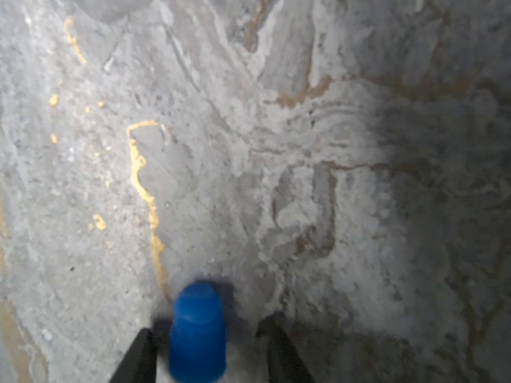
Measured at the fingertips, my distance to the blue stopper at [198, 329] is 0.6 in.
